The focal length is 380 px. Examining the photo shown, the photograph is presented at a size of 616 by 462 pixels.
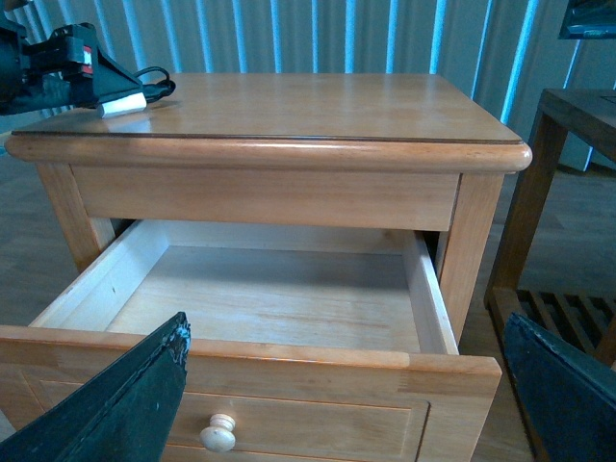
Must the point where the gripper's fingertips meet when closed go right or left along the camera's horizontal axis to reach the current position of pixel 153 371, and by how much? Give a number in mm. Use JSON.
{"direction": "left", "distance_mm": 40}

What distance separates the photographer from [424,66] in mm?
1433

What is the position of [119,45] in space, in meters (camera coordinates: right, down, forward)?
(-0.774, -0.779, 1.555)

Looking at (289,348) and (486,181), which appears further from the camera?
(486,181)

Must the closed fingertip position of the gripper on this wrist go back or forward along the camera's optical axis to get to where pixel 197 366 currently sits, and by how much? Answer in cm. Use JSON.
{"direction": "forward", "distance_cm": 15.1}

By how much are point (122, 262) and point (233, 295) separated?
5.11 inches

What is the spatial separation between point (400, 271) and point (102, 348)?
0.347m

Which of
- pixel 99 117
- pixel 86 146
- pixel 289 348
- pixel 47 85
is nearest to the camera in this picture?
pixel 289 348

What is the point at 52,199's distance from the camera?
15.49 inches

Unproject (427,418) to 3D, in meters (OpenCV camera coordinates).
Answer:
(0.081, 0.124, 0.259)

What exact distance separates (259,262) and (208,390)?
25.8 cm

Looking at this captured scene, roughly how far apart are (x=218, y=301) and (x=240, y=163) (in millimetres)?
183

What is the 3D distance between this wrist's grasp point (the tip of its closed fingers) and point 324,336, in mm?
311

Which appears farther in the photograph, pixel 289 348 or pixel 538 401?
pixel 289 348

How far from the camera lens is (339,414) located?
264mm

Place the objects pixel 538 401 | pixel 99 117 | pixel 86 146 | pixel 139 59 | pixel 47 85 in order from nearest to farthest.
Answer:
1. pixel 538 401
2. pixel 47 85
3. pixel 86 146
4. pixel 99 117
5. pixel 139 59

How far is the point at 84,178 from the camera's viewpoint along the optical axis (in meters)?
0.375

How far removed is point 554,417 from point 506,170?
0.283 meters

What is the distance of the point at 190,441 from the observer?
30.0 centimetres

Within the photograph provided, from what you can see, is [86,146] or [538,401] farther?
[86,146]

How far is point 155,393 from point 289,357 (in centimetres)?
16.9

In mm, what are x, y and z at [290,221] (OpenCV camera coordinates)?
(-18, -14, 378)

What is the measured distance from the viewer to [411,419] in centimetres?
26.0

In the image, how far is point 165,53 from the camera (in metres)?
1.547

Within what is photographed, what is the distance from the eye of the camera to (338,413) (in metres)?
0.264

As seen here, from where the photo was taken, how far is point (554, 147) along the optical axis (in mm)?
648

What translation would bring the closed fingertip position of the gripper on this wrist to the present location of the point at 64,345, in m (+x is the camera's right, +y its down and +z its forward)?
(-0.172, 0.051, 0.155)
